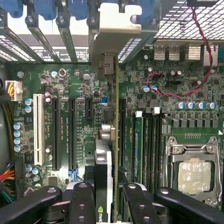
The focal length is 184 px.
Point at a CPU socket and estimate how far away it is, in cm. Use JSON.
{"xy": [194, 175], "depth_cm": 23.6}
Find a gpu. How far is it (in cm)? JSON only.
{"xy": [104, 182], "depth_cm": 12.4}
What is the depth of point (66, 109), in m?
0.232
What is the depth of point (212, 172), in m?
0.240
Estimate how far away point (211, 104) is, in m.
0.230
